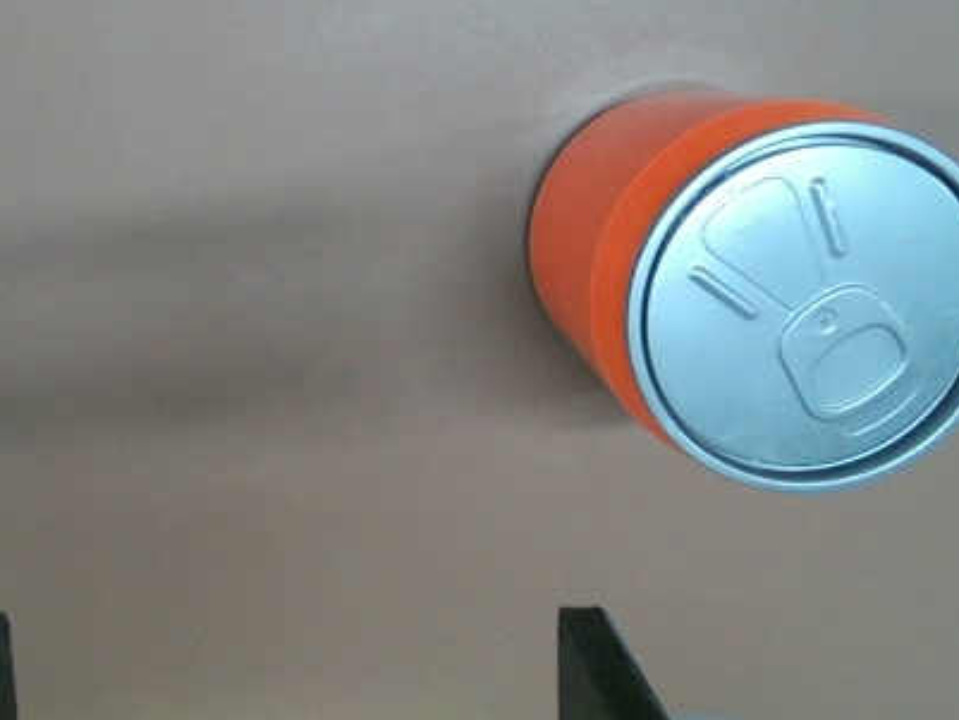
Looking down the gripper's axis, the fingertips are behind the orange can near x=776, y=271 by 23.5 cm.
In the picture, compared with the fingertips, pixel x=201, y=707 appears lower.
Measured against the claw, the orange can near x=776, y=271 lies right.
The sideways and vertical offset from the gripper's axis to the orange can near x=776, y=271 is 19.6 cm right and 3.9 cm up.
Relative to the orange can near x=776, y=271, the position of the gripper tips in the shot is lower.
